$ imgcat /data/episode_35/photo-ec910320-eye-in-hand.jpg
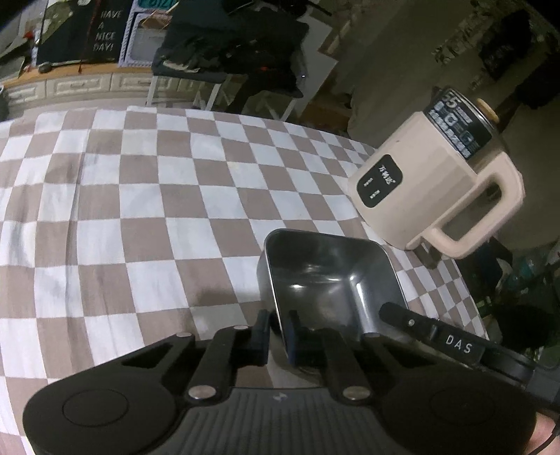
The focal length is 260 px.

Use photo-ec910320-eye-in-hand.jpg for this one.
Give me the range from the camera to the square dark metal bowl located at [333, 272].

About 23.5 centimeters.

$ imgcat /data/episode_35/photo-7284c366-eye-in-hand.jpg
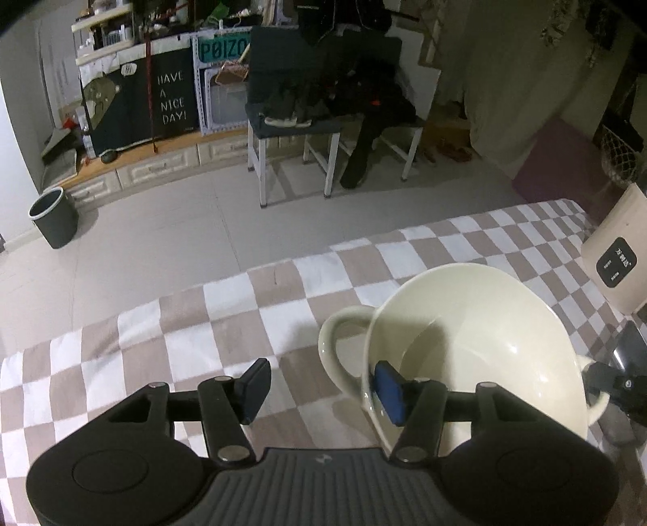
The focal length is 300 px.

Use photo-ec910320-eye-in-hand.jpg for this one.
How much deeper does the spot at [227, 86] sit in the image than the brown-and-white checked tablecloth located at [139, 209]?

About 110.7 centimeters.

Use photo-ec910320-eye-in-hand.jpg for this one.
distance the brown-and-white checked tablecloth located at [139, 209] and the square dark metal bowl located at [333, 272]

About 18.1 centimeters.

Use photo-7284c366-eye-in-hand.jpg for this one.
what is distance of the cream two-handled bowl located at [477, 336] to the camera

About 20.3 centimeters.

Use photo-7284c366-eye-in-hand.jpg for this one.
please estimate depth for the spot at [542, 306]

About 18.0 centimeters.

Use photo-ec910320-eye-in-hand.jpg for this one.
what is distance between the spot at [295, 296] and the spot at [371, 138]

About 253.4 centimeters.

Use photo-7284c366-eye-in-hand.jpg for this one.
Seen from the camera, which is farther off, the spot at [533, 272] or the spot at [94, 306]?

The spot at [94, 306].

